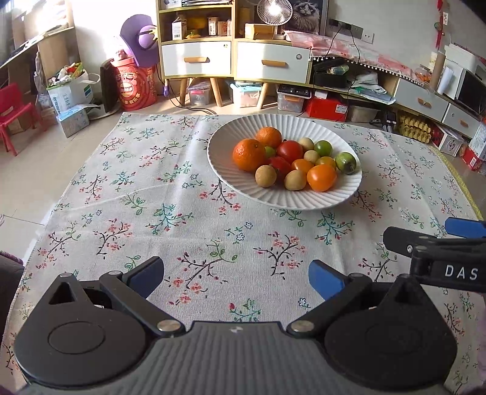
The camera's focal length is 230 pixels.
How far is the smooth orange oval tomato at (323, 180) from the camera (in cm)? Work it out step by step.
True span: about 3.1 cm
Opposite edges: (314, 166), (329, 188)
Apparent span = sqrt((329 - 314)^2 + (188 - 166)^2) = 27 px
Distance from the camera = focal length * true span / apparent span = 230 * 3.1 / 27 = 26.4 cm
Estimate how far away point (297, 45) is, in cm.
85.4
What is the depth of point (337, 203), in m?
0.22
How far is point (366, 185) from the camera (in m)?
0.30
